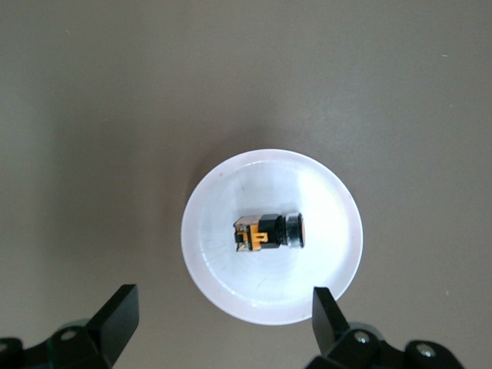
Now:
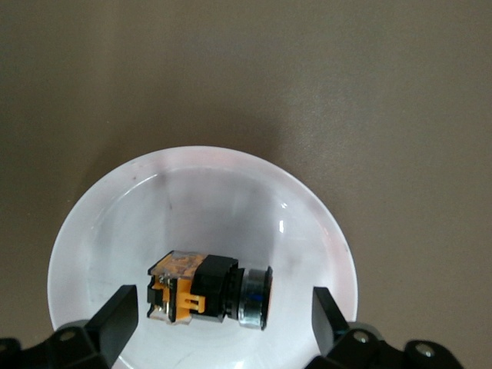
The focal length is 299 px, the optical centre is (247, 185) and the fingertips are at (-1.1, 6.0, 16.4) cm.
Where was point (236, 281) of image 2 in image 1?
[282, 223]
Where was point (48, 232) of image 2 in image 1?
[174, 213]
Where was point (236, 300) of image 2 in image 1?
[284, 232]
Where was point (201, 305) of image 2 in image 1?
[265, 237]
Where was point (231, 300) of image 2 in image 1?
[281, 232]
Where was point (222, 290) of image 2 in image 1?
[275, 228]
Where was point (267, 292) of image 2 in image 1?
[300, 226]
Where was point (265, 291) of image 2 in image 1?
[299, 225]
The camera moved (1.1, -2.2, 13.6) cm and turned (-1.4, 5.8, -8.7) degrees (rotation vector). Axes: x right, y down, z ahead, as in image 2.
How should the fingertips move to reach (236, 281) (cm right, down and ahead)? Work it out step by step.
Match in image 1: (282, 223)
Lens distortion: small
Without the rotation = (282, 223) rotated by (1.4, -5.8, 8.7) degrees = (246, 218)
Shift in y = 218 - 281 = -63 px
Pixels from centre = 218 - 185 = 33 px
Depth = (focal length × move down - pixels from centre × move ahead) / shift = (299 × (-2.2) - 33 × 13.6) / (-63) = (-657.8 - 448.8) / (-63) = -1106.6 / (-63) = 17.6 cm
Right of the camera = (x - centre x) × depth / focal length = (236 - 247) × 17.6 / 299 = -0.6 cm
Down from the camera = (y - centre y) × depth / focal length = (281 - 185) × 17.6 / 299 = 5.7 cm
Offset = (right, down, depth) - fingertips = (-0.6, 5.7, 17.6) - (-1.1, 6.0, 16.4) = (0.5, -0.3, 1.2) cm
Would closing now pinch that exact spot? maybe
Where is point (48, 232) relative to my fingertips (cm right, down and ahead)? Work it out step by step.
Match in image 1: (174, 213)
Lens distortion: small
Without the rotation = (174, 213) rotated by (1.4, -5.8, 8.7) degrees = (138, 192)
Shift in x = 138 - 48 = 90 px
Pixels from centre = 138 - 247 = -109 px
Depth = (focal length × move right - pixels from centre × move ahead) / shift = (299 × 1.1 - (-109) × 13.6) / 90 = (328.9 - (-1482.4)) / 90 = 1811.3 / 90 = 20.1 cm
Right of the camera ≈ -13.6 cm
Down from the camera ≈ 3.2 cm
Offset = (right, down, depth) - fingertips = (-13.6, 3.2, 20.1) - (-1.1, 6.0, 16.4) = (-12.5, -2.8, 3.7) cm
Would closing now pinch that exact spot? no
